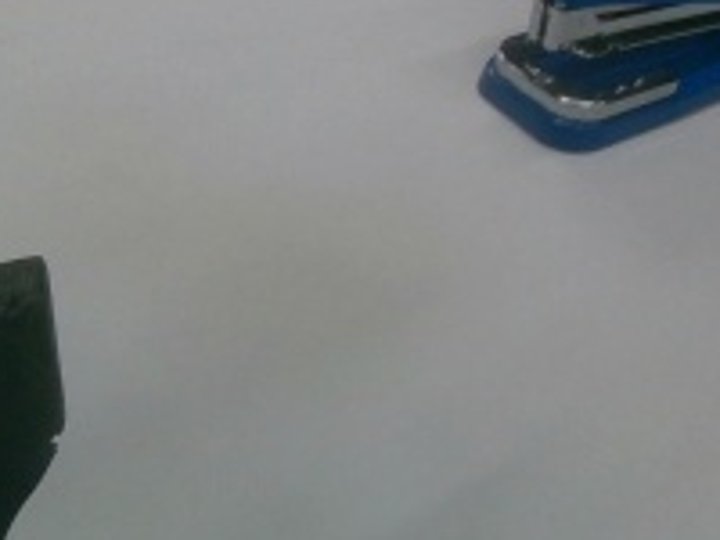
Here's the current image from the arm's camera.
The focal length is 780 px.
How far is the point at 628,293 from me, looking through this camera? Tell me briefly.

It's 22.0 centimetres away.

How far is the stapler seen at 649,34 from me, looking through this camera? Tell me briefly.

It's 27.3 centimetres away.

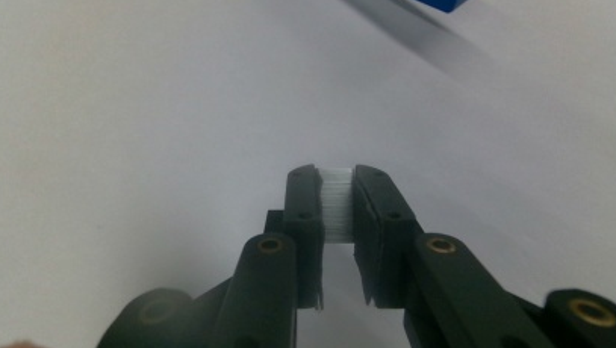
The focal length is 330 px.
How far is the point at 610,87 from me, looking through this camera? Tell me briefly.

It's 15.7 centimetres away.

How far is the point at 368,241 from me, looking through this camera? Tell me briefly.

It's 8.0 centimetres away.

